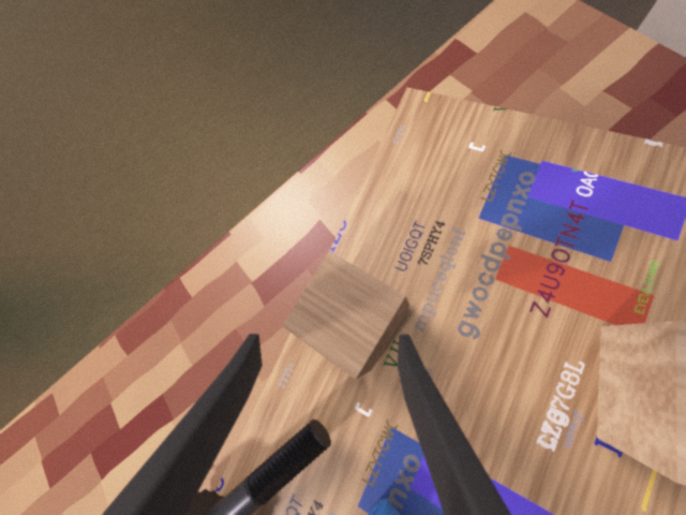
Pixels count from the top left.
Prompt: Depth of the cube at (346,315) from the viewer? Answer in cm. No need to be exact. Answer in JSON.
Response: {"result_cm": 15}

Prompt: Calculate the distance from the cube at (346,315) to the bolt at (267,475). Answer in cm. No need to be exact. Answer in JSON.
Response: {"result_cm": 9}

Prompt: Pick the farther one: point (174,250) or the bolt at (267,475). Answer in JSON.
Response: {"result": "point (174,250)"}

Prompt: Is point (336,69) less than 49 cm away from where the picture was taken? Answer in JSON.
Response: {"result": false}

